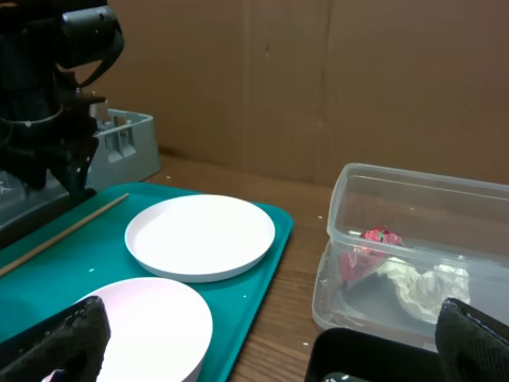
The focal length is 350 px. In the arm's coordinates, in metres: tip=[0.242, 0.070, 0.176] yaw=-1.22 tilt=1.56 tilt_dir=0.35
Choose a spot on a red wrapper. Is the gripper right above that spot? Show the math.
Red wrapper: pixel (360, 260)
Spot straight below the gripper: below the image
Offset right in the image ≈ 0.084 m
Offset up in the image ≈ 0.176 m
Image right, in the arm's axes = (cos(yaw), sin(yaw)) = (cos(-1.22), sin(-1.22)) = (0.344, -0.939)
Image up, in the arm's axes = (-sin(yaw), cos(yaw)) = (0.939, 0.344)
Move = offset right × image right + offset up × image up = 0.084 × (0.344, -0.939) + 0.176 × (0.939, 0.344) = (0.194, -0.018) m
Target = tip + move = (0.242, 0.070) + (0.194, -0.018) = (0.436, 0.052) m
Distance to move = √(0.194² + (-0.018)²) = 0.195 m
Lined up (within 0.02 m)? 0.195 ≥ 0.02, so no
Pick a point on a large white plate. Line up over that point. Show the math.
Large white plate: pixel (199, 238)
Spot straight below the gripper: below the image
Offset right in the image ≈ -0.082 m
Offset up in the image ≈ 0.305 m
Image right, in the arm's axes = (cos(yaw), sin(yaw)) = (cos(-1.22), sin(-1.22)) = (0.344, -0.939)
Image up, in the arm's axes = (-sin(yaw), cos(yaw)) = (0.939, 0.344)
Move = offset right × image right + offset up × image up = -0.082 × (0.344, -0.939) + 0.305 × (0.939, 0.344) = (0.258, 0.182) m
Target = tip + move = (0.242, 0.070) + (0.258, 0.182) = (0.500, 0.252) m
Distance to move = √(0.258² + 0.182²) = 0.316 m
Lined up before the move (within 0.02 m)? 0.316 ≥ 0.02, so no
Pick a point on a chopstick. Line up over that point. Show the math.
Chopstick: pixel (15, 264)
Spot straight below the gripper: below the image
Offset right in the image ≈ -0.278 m
Offset up in the image ≈ 0.237 m
Image right, in the arm's axes = (cos(yaw), sin(yaw)) = (cos(-1.22), sin(-1.22)) = (0.344, -0.939)
Image up, in the arm's axes = (-sin(yaw), cos(yaw)) = (0.939, 0.344)
Move = offset right × image right + offset up × image up = -0.278 × (0.344, -0.939) + 0.237 × (0.939, 0.344) = (0.127, 0.343) m
Target = tip + move = (0.242, 0.070) + (0.127, 0.343) = (0.369, 0.413) m
Distance to move = √(0.127² + 0.343²) = 0.366 m
Lined up before the move (within 0.02 m)? 0.366 ≥ 0.02, so no
